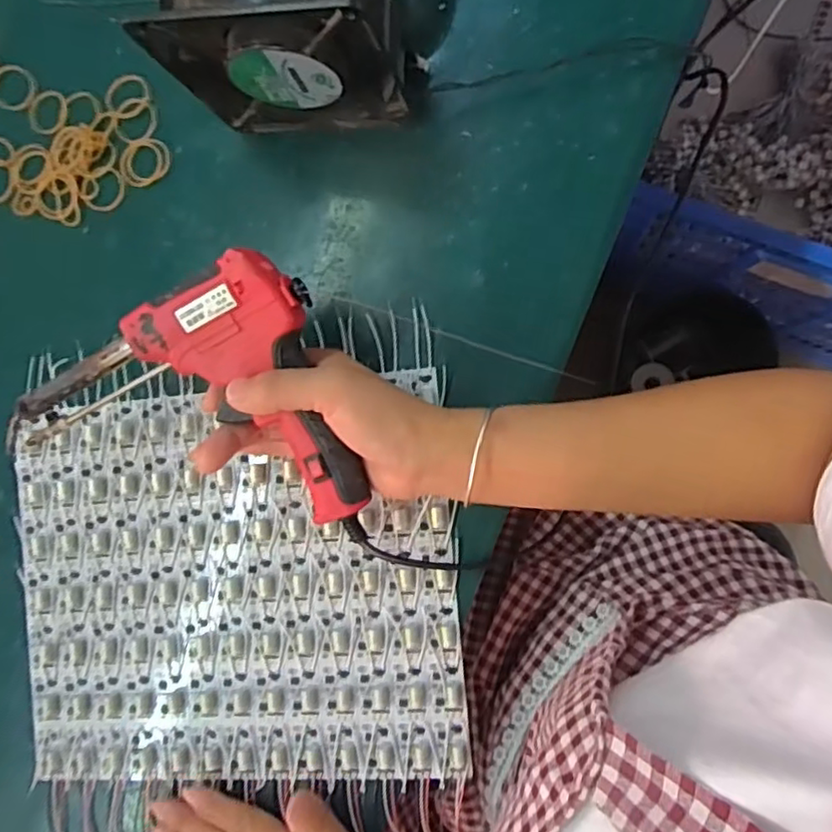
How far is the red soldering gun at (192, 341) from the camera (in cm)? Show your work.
Endpoints: (34, 388), (366, 505)
Real span ~ 19.0 cm
Span in the image = sqrt((366 - 34)**2 + (505 - 388)**2) = 352 px
Focal length ~ 650 px
Depth = focal length * real span / span in the image = 650 * 19.0 / 352 = 35.1 cm
